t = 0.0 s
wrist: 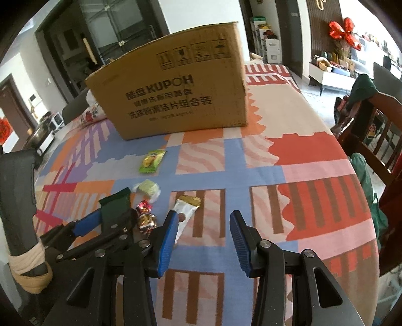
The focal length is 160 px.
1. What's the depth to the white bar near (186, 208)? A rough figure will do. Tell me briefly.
Estimated at 0.15 m.
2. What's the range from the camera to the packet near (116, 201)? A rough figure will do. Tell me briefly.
Roughly 0.18 m.
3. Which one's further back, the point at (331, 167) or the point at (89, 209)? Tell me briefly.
The point at (89, 209) is the more distant one.
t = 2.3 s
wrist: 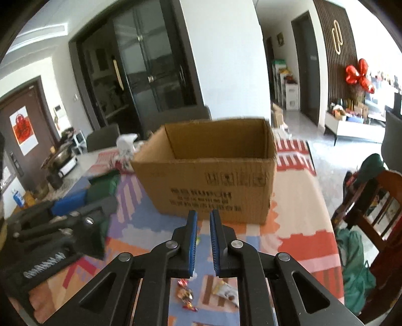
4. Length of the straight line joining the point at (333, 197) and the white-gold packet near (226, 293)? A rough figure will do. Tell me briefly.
Approximately 1.43 m.
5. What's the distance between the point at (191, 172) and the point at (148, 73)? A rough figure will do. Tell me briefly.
About 1.58 m.
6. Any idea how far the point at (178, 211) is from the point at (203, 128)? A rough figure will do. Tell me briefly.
My estimate is 0.18 m.
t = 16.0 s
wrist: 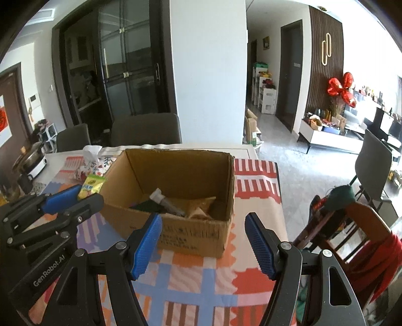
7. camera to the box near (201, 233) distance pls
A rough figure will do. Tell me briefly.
It's 0.20 m away.
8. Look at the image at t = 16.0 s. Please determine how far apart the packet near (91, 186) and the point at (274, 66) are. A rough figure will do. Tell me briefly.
It's about 3.88 m.
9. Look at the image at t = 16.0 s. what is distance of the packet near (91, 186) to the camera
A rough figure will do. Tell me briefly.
Close to 0.13 m.
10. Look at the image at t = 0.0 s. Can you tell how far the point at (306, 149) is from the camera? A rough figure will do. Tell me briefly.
About 0.17 m from the camera.
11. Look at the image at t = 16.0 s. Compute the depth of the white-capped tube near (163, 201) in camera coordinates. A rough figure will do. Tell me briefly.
Depth: 0.36 m.
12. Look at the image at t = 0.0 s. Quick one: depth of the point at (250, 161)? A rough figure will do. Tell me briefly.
It's about 0.18 m away.
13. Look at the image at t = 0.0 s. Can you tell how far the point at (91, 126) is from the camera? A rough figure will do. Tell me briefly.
Somewhere near 0.42 m.
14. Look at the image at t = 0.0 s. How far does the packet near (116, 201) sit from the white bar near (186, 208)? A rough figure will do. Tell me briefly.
~0.10 m
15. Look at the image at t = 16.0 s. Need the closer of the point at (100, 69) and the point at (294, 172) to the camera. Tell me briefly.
Closer: the point at (100, 69)
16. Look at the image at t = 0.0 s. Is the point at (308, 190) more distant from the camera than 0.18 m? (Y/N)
N
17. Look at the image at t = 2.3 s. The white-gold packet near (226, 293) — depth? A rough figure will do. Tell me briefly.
It's 0.18 m away.
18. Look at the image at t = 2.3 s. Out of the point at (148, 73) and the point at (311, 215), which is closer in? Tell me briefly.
It's the point at (311, 215).
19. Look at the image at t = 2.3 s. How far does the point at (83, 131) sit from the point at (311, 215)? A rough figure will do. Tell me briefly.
Around 2.54 m.
